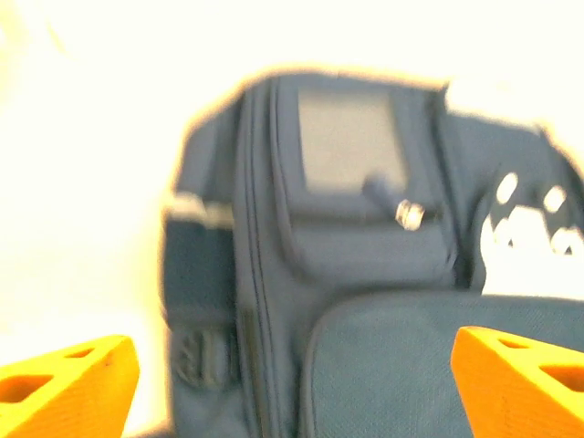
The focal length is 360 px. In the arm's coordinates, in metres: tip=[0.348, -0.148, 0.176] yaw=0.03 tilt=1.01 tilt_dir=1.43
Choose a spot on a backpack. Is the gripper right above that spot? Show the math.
Backpack: pixel (349, 203)
Where the gripper would land: (239, 390)
Gap right in the image ≈ 0.061 m
Gap up in the image ≈ 0.112 m
Image right, in the arm's axes = (cos(yaw), sin(yaw)) = (cos(0.03), sin(0.03)) = (1.000, 0.030)
Image up, in the arm's axes = (-sin(yaw), cos(yaw)) = (-0.030, 1.000)
Move = gap right × image right + gap up × image up = 0.061 × (1.000, 0.030) + 0.112 × (-0.030, 1.000) = (0.058, 0.114) m
New position = tip + move = (0.348, -0.148) + (0.058, 0.114) = (0.406, -0.034) m
Length of the move = √(0.058² + 0.114²) = 0.128 m
Lined up (within 0.02 m)? 0.128 ≥ 0.02, so no
